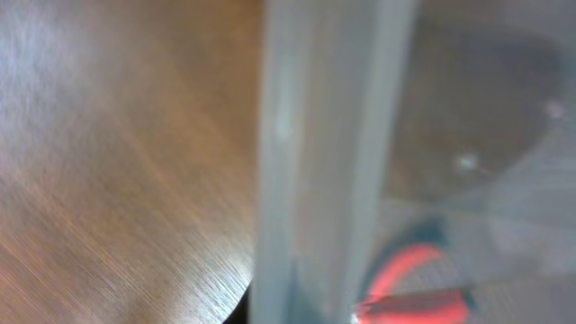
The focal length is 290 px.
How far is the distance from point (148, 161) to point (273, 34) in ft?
0.347

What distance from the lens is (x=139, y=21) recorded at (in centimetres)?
15.3

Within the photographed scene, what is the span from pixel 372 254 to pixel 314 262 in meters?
0.039

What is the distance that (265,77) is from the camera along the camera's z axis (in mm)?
163

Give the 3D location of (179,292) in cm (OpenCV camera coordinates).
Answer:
(-8.0, 9.4, 21.2)

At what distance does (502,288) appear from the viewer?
207 millimetres

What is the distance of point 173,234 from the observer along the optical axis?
0.642 feet

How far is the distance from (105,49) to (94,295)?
0.175 meters

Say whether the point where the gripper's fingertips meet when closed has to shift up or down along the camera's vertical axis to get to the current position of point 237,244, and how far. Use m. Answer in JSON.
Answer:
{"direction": "down", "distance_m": 0.021}

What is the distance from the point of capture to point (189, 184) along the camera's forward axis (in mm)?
183

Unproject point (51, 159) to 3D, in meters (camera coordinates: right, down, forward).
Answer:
(-0.147, -0.002, 0.179)

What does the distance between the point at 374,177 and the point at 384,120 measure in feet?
0.117

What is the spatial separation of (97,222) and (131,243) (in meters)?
0.026

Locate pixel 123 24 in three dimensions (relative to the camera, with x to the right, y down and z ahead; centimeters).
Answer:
(-8.7, -7.3, 15.3)

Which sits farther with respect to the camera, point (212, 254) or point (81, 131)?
point (212, 254)

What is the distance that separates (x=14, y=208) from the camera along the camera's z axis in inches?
7.52

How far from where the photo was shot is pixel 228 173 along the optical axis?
0.591ft

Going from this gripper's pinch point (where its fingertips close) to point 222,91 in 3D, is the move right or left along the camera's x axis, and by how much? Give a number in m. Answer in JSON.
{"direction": "left", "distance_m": 0.036}

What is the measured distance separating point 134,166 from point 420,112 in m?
0.174

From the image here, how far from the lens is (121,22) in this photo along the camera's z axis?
15.3cm

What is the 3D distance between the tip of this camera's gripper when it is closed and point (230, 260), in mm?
119

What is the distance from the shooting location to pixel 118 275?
0.208 m

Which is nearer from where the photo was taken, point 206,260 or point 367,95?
point 367,95

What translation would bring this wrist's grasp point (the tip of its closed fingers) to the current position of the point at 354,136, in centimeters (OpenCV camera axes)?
(3.9, -4.9, 7.5)
